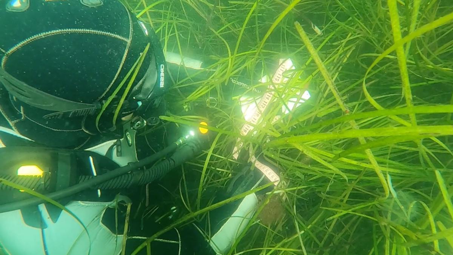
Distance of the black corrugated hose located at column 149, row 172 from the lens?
484 millimeters

